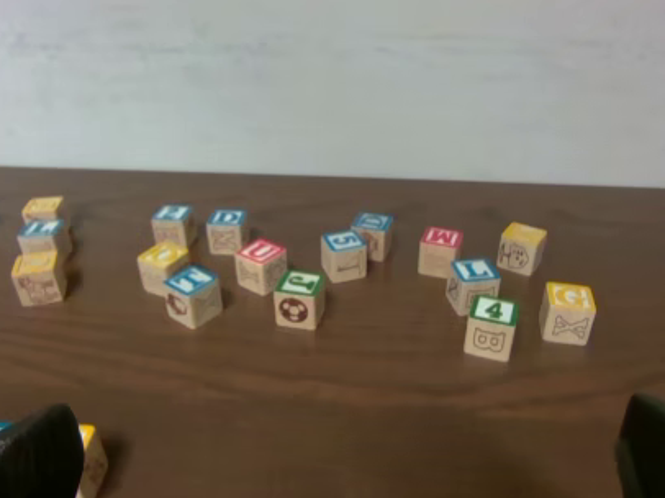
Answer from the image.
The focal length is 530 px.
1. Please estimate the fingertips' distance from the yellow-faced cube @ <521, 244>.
37.8 centimeters
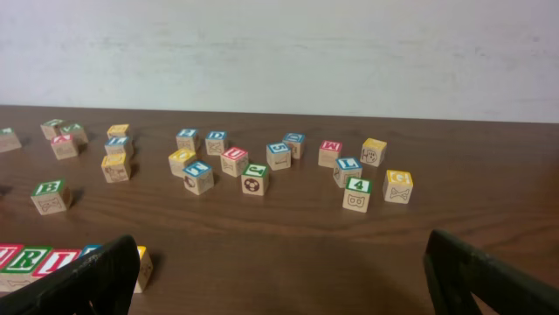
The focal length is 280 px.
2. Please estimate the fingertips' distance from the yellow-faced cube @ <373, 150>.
37.9 centimeters
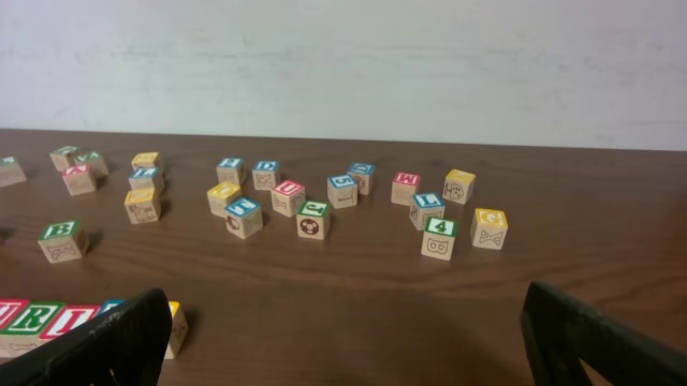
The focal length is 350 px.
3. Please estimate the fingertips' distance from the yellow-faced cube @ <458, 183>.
37.8 centimeters
